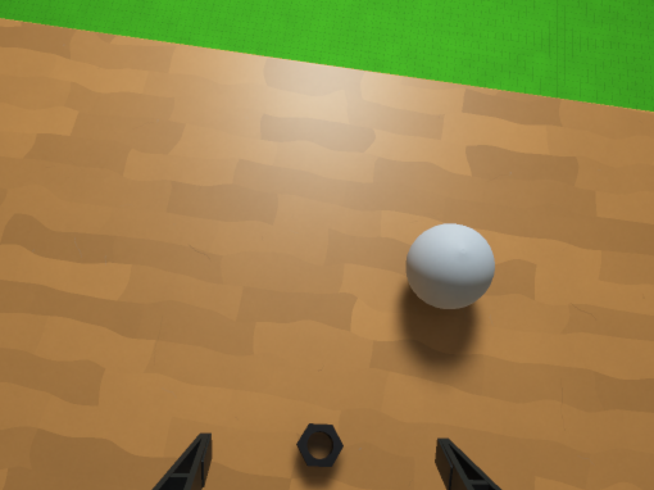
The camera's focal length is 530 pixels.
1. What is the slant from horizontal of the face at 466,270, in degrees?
24°
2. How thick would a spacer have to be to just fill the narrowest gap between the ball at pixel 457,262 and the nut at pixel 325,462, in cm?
8 cm
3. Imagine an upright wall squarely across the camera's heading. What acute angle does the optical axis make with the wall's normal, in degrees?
68°
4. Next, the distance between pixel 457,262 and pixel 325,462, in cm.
11 cm
